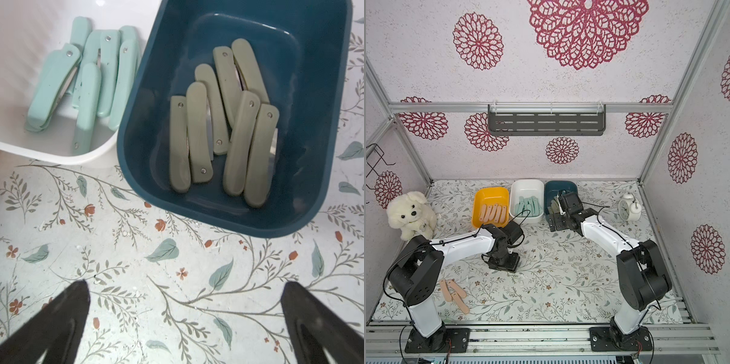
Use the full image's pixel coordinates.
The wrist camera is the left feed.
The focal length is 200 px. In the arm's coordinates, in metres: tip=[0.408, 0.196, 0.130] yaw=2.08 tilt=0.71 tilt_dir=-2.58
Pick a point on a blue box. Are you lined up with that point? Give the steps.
Blue box: pixel (323, 158)
Going straight down, the gripper lands at: (191, 262)
Gap right in the picture ~ 0.104 m
Gap up in the picture ~ 0.081 m
Picture right, in the arm's axes = (cos(yaw), sin(yaw)) = (cos(2.08), sin(2.08)) = (-0.487, 0.873)
Picture up, in the arm's axes = (-sin(yaw), cos(yaw)) = (-0.873, -0.487)
Move = gap right * picture right + gap up * picture up = 0.104 * (-0.487, 0.873) + 0.081 * (-0.873, -0.487) = (-0.121, 0.051) m
Target = tip + move = (0.408, 0.196) + (-0.121, 0.051) = (0.287, 0.247) m
Distance to move = sqrt((-0.121)**2 + 0.051**2) = 0.131 m
Lined up (within 0.02 m)? 0.131 >= 0.02, so no
